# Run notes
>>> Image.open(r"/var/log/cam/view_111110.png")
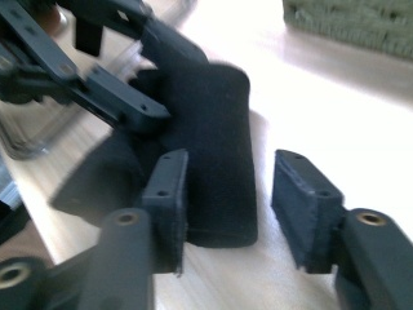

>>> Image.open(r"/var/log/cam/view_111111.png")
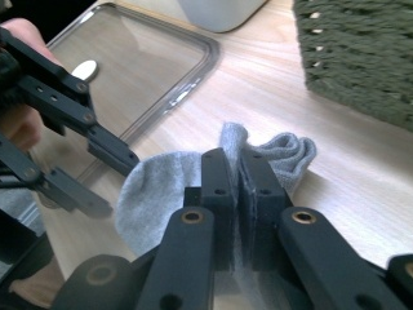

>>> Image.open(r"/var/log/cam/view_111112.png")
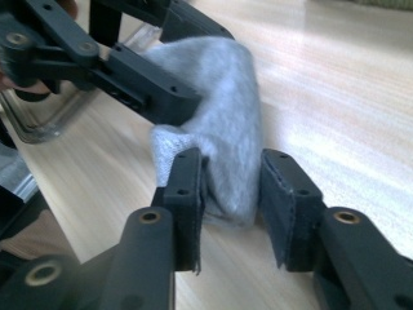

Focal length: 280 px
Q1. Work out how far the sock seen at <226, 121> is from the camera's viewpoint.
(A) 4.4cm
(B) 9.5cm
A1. B

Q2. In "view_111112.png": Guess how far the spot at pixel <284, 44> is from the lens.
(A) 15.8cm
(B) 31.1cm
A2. A

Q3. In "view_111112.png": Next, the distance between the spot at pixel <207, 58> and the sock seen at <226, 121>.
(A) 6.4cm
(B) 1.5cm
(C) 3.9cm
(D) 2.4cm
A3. C

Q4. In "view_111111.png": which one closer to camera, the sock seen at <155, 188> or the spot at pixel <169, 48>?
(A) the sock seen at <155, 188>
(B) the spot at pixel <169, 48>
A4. A

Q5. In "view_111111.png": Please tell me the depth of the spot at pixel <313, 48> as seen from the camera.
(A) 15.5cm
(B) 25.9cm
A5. A

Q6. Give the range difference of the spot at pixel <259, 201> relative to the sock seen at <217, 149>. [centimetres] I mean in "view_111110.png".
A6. 2.7cm

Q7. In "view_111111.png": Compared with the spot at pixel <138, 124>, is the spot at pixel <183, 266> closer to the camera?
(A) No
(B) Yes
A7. B

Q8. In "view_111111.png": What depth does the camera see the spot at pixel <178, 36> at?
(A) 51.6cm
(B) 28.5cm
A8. B

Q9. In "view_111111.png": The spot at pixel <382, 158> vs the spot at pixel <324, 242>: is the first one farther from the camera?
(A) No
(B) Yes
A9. B

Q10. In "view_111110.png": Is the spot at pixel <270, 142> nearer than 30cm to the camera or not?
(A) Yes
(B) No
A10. A

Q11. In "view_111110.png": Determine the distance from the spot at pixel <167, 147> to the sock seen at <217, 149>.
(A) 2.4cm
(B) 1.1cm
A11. A

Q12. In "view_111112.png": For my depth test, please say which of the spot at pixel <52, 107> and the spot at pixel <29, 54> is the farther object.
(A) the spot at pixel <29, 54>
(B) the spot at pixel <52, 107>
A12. B

